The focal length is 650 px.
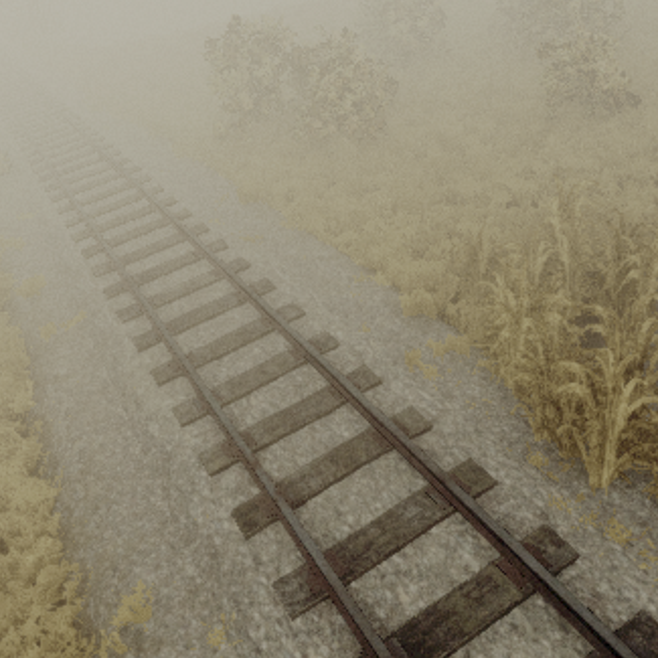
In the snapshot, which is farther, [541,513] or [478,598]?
[541,513]

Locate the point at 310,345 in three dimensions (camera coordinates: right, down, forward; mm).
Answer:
(-284, 176, 9243)

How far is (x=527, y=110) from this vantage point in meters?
15.7

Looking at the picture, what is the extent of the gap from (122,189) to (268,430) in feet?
33.5

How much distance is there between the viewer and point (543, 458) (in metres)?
7.58

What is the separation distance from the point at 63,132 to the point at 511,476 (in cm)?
2040

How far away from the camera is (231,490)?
771 cm

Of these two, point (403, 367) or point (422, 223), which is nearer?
point (403, 367)

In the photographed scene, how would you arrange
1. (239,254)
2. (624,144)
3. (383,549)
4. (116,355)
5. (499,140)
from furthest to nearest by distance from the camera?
(499,140), (624,144), (239,254), (116,355), (383,549)

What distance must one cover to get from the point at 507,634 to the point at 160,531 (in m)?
3.78

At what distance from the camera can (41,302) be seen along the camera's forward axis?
488 inches

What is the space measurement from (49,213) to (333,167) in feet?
23.9

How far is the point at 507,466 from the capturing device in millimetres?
7409

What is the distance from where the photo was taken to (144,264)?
1260 centimetres

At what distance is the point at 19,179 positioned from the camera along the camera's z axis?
1876cm

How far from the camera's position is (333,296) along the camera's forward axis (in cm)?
1083

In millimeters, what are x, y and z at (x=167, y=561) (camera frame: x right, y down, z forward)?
(-1774, 2453, 7290)

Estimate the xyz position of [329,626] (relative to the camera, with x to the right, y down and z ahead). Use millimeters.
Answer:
(-30, 2632, 6303)

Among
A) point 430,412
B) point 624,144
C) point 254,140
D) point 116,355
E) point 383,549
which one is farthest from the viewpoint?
point 254,140

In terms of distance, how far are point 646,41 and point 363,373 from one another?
1688 centimetres

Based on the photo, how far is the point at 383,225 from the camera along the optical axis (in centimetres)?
1249

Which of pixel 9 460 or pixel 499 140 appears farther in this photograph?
pixel 499 140
